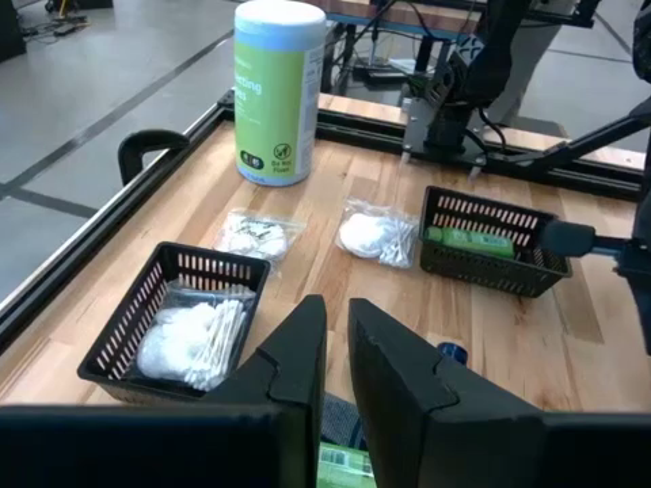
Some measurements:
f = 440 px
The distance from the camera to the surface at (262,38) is 489 millimeters.
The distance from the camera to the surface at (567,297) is 511 millimeters.
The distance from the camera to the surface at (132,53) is 3420 millimeters.
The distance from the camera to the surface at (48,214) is 1846 millimeters.
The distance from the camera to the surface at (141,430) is 33 millimeters.
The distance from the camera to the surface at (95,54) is 3326 millimeters.
